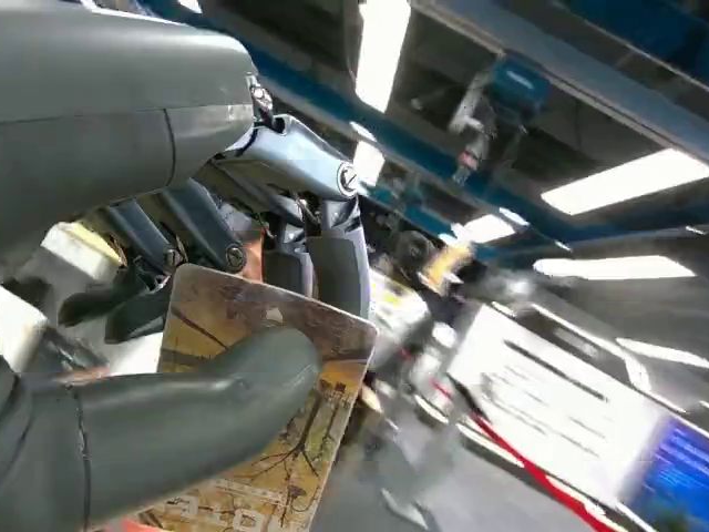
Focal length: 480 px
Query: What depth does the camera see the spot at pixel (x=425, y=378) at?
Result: 6.7 ft
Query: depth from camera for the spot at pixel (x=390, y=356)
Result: 6.6 ft
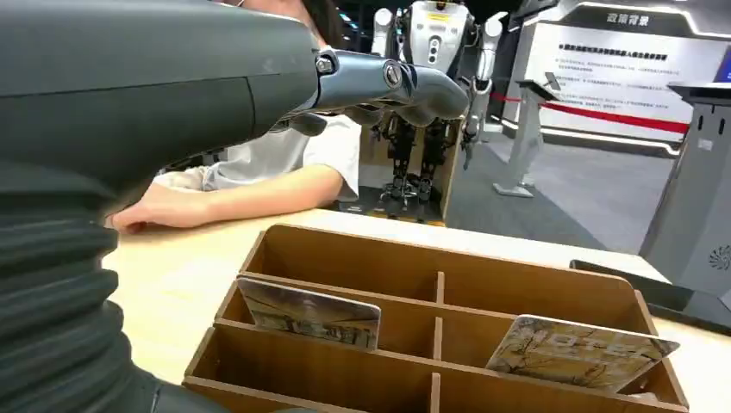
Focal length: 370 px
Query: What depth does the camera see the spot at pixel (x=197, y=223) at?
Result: 1.6 ft
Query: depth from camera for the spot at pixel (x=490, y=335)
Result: 0.5 ft
